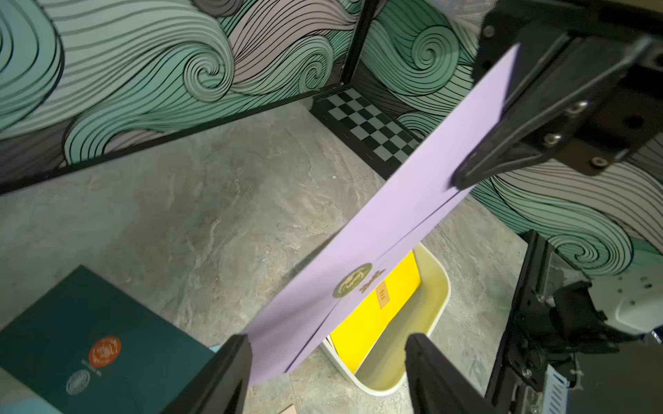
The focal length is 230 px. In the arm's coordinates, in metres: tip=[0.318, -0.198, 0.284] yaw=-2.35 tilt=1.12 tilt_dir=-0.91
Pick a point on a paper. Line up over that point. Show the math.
Paper: at (415, 199)
Going straight down, the gripper lands at: (288, 366)
Offset right in the image ≈ 0.044 m
Offset up in the image ≈ 0.065 m
Image right, in the arm's axes = (cos(yaw), sin(yaw)) = (cos(-2.35), sin(-2.35)) = (-0.703, -0.711)
Image up, in the arm's axes = (-sin(yaw), cos(yaw)) = (0.711, -0.703)
Move = offset right * image right + offset up * image up = 0.044 * (-0.703, -0.711) + 0.065 * (0.711, -0.703) = (0.015, -0.077) m
New position = tip + move = (0.318, -0.198) + (0.015, -0.077) = (0.333, -0.275) m
Length of the move = sqrt(0.015^2 + (-0.077)^2) = 0.078 m
Already lined up (within 0.02 m)? 0.078 >= 0.02, so no
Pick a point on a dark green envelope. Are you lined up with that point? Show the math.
Dark green envelope: at (84, 311)
Going straight down, the gripper lands at: (288, 366)
Offset right in the image ≈ -0.244 m
Offset up in the image ≈ 0.062 m
Image right, in the arm's axes = (cos(yaw), sin(yaw)) = (cos(-2.35), sin(-2.35)) = (-0.703, -0.711)
Image up, in the arm's axes = (-sin(yaw), cos(yaw)) = (0.711, -0.703)
Move = offset right * image right + offset up * image up = -0.244 * (-0.703, -0.711) + 0.062 * (0.711, -0.703) = (0.216, 0.130) m
New position = tip + move = (0.318, -0.198) + (0.216, 0.130) = (0.534, -0.068) m
Length of the move = sqrt(0.216^2 + 0.130^2) = 0.252 m
Lined up (within 0.02 m)? 0.252 >= 0.02, so no
